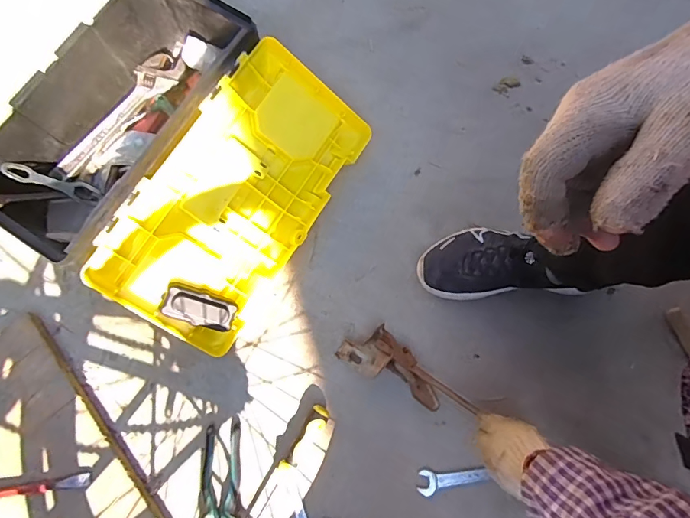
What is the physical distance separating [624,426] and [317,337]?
18.81 inches

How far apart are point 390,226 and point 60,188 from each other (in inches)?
21.04

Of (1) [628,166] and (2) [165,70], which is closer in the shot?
(1) [628,166]

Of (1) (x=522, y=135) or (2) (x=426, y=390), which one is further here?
(1) (x=522, y=135)

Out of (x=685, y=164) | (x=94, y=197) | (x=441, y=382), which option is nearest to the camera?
(x=685, y=164)

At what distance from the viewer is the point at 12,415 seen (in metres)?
0.634

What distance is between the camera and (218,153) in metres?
0.653

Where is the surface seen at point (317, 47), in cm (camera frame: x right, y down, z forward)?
(-5.1, -38.9, 78.0)

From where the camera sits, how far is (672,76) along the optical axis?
8.25 inches

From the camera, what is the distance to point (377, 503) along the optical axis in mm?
631

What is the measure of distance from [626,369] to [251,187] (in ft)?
2.097

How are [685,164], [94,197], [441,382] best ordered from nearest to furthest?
[685,164] < [441,382] < [94,197]

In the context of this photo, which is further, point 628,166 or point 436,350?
point 436,350

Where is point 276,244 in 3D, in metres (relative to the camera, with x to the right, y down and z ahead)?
(-0.109, -0.024, 0.688)

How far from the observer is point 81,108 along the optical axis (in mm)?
692

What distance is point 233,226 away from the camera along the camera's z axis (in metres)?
0.669

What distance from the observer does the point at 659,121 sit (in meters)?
0.212

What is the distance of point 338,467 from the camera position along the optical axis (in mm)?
642

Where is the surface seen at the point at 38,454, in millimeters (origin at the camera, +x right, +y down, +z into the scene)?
(-439, 279, 617)

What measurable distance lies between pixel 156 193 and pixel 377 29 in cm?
51.0

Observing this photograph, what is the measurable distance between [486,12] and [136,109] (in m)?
0.669

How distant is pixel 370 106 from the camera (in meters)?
0.760

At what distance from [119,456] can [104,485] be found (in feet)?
0.127
